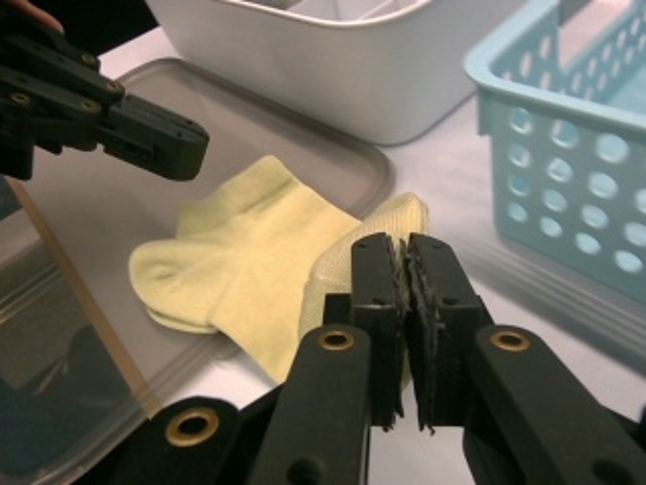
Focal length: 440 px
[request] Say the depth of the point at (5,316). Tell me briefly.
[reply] The point at (5,316) has a depth from the camera of 9.8 in.
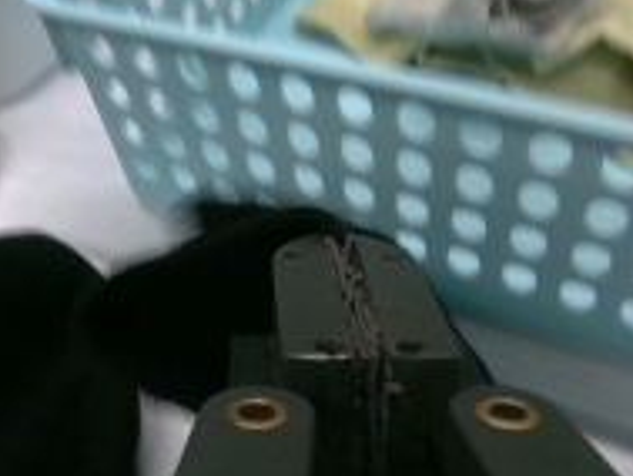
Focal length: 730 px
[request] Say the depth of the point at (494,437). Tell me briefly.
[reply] The point at (494,437) has a depth from the camera of 2.7 in.
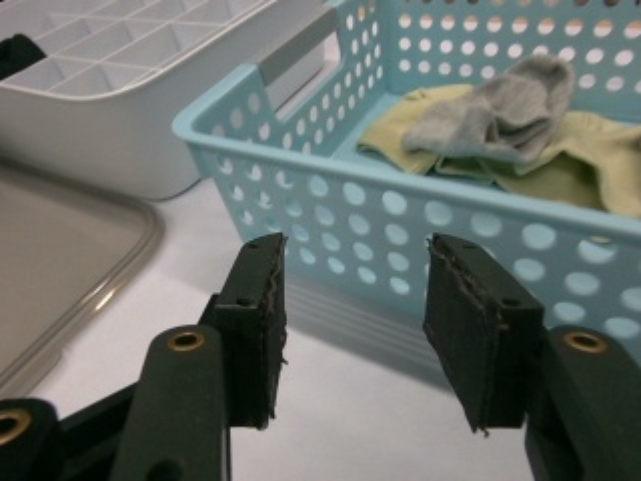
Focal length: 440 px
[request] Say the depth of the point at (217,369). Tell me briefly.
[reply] The point at (217,369) has a depth from the camera of 2.4 in.
